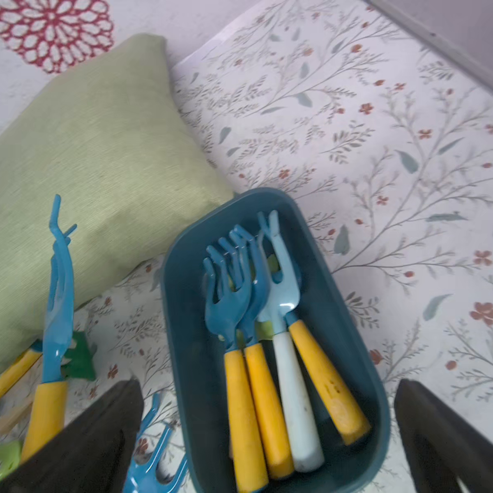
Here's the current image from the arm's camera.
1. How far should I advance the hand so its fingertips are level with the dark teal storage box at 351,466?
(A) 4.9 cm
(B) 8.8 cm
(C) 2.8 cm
(A) 4.9 cm
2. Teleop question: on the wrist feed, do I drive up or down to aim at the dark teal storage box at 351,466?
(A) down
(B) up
(A) down
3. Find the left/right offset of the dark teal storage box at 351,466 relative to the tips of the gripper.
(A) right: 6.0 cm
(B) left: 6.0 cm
(A) right: 6.0 cm
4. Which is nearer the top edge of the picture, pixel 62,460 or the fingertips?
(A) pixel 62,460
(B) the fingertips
(B) the fingertips
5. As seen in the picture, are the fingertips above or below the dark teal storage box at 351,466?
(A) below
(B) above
(B) above
